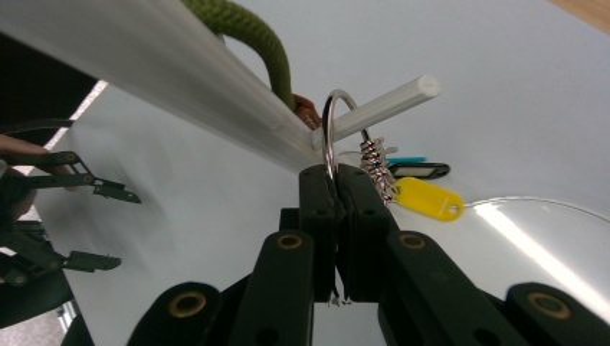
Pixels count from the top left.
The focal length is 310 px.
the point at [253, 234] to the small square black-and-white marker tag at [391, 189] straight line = Small square black-and-white marker tag not visible
can see the side peg = True
pixel of the yellow tag = [428, 196]
pixel of the black tag = [420, 172]
